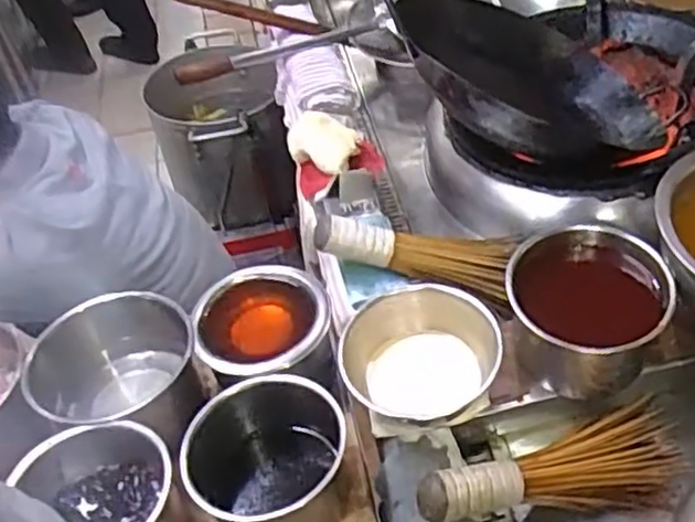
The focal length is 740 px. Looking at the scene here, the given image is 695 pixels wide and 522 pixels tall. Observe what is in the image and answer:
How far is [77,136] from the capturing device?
3.778ft

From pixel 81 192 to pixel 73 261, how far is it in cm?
10.6

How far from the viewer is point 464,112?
1006 mm

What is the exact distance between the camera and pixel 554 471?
741 mm

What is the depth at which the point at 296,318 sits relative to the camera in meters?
0.87

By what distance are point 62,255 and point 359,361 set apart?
455mm

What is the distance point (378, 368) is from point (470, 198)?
0.36 metres

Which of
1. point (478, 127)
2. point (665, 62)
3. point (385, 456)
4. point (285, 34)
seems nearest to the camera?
point (385, 456)

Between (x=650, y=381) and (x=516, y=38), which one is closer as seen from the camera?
(x=650, y=381)

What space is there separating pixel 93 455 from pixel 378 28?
926 mm

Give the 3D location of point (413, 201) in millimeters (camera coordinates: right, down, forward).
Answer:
(105, -95, 1180)

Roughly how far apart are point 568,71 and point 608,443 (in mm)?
675

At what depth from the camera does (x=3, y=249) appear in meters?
1.03

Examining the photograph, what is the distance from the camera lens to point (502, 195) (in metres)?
1.07

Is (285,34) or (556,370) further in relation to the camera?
(285,34)

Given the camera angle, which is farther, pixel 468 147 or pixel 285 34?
pixel 285 34

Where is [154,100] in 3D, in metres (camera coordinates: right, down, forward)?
(-0.409, -0.343, 1.639)

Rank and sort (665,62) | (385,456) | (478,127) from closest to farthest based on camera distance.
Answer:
1. (385,456)
2. (478,127)
3. (665,62)

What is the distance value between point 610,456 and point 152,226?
76.8 cm

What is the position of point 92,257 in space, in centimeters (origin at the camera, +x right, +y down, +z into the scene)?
(-35.3, -0.5, 107.6)

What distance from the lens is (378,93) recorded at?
1.43m

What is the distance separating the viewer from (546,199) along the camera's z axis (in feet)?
3.36

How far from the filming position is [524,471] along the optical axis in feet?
2.40
